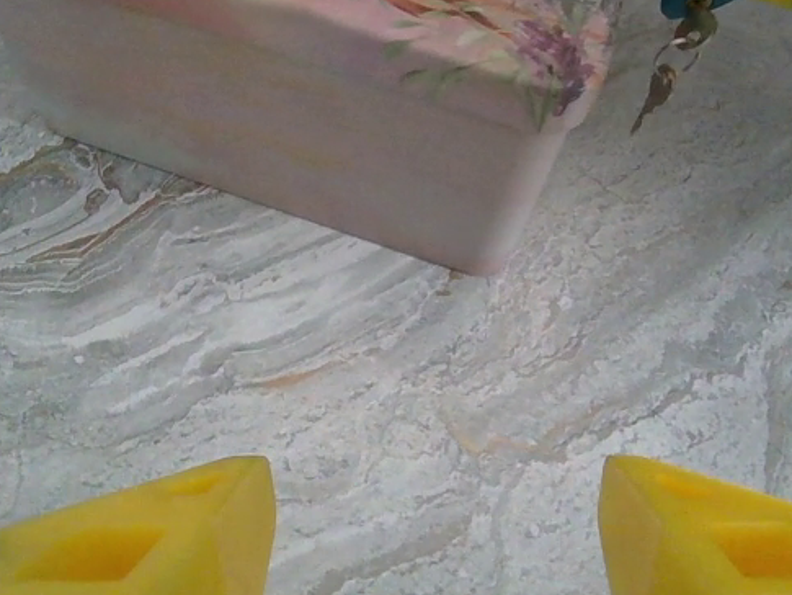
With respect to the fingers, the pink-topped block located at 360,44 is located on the left.
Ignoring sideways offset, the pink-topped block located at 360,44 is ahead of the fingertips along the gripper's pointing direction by 3 inches.
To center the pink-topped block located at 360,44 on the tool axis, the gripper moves 1 inch to the left and 2 inches up.
